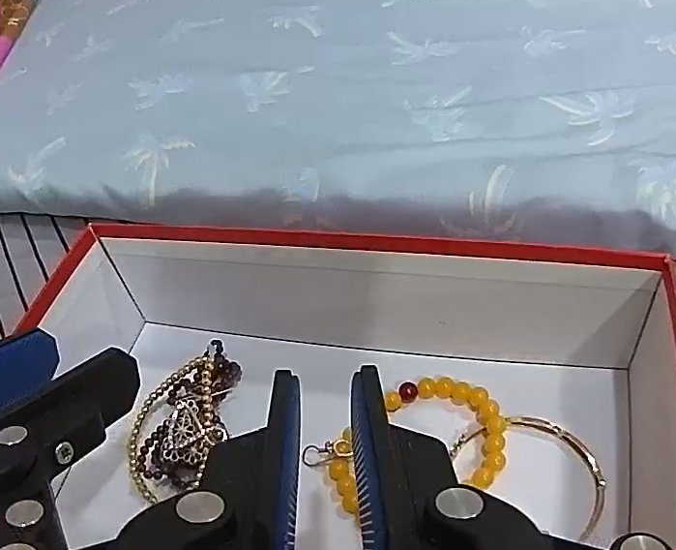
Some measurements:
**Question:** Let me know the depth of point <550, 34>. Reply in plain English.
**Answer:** Point <550, 34> is at a depth of 0.350 meters.

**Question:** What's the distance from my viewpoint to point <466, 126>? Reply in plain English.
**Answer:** Point <466, 126> is at a depth of 0.294 meters.

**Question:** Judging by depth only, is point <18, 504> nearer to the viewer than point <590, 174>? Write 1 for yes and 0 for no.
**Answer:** 1

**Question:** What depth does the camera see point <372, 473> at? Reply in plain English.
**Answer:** The camera's distance to point <372, 473> comes out to 0.092 meters.

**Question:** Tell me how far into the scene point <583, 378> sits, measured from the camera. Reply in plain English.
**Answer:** In this image, the depth of point <583, 378> is roughly 0.226 meters.

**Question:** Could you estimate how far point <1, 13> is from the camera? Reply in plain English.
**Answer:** Measured from the camera, point <1, 13> is 0.486 meters away.

